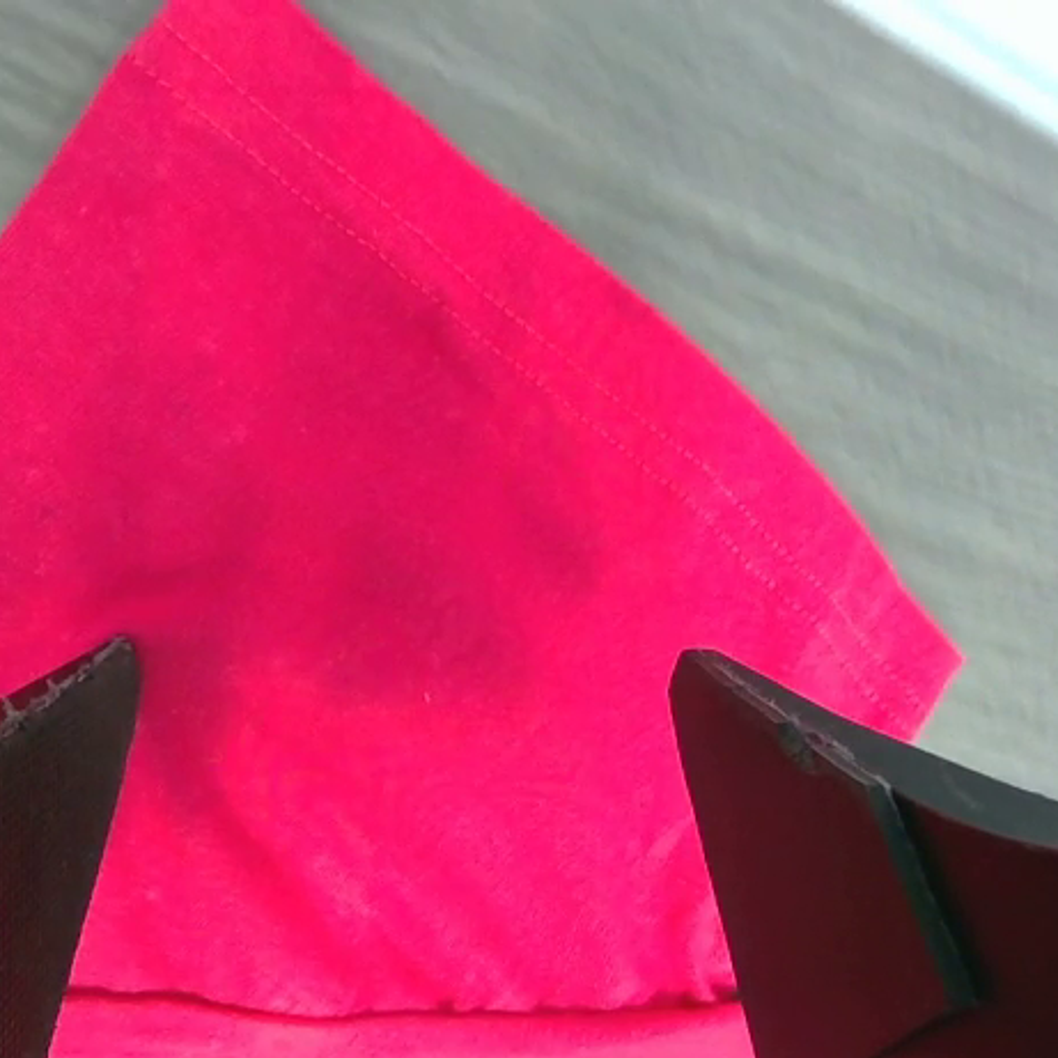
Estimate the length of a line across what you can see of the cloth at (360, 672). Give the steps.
Physical span ≈ 17.1 cm
Opposite edges: (55, 1044), (655, 314)
Span in the image = √((655 − 55)² + (1044 − 314)²) = 945 px
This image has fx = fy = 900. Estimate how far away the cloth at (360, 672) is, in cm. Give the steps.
Depth = focal length × physical span ÷ span in the image = 900 × 17.1 ÷ 945 = 16.3 cm
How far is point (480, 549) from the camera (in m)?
0.166
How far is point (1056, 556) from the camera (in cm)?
20.5
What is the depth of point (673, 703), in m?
0.150
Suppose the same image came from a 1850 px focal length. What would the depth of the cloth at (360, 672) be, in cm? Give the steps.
Depth = focal length × physical span ÷ span in the image = 1850 × 17.1 ÷ 945 = 33.5 cm
